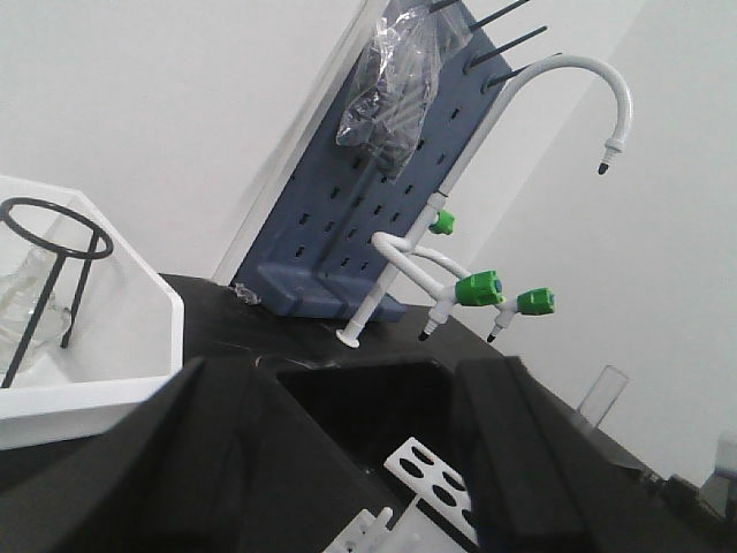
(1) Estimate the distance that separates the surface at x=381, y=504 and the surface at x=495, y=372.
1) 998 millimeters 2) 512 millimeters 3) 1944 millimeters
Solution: 2)
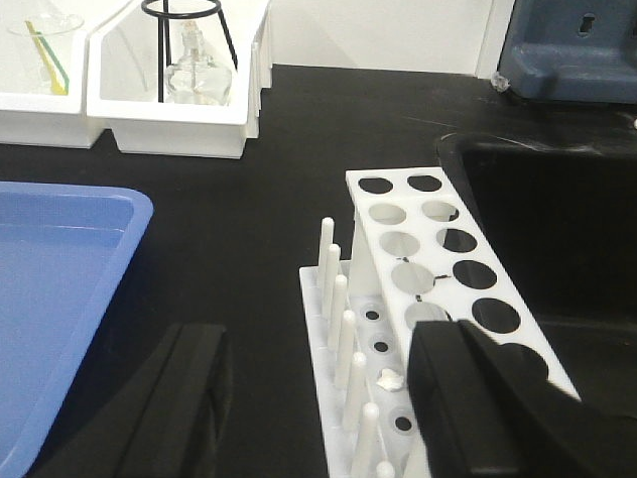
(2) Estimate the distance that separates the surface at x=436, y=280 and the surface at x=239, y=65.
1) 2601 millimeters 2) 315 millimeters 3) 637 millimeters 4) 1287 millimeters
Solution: 2)
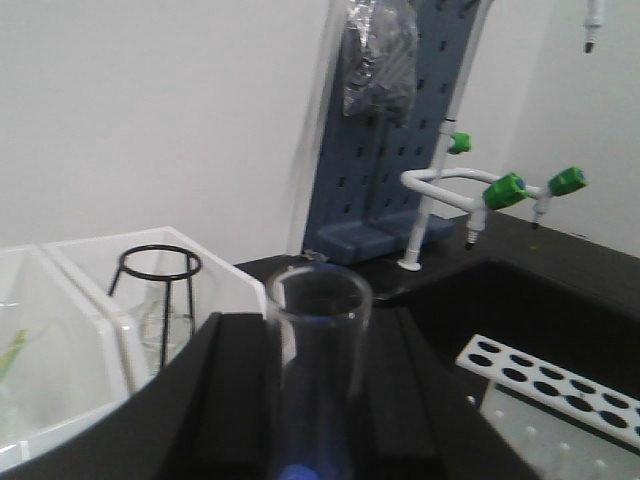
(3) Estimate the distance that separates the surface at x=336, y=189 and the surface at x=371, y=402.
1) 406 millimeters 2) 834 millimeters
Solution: 2)
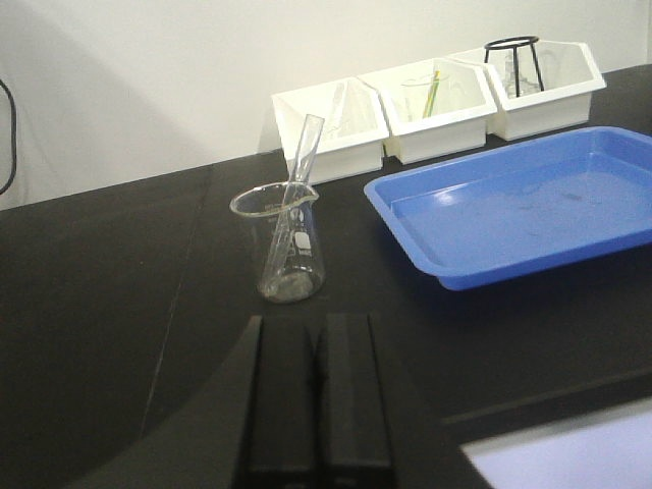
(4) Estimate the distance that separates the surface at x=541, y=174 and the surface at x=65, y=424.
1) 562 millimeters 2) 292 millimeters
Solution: 1)
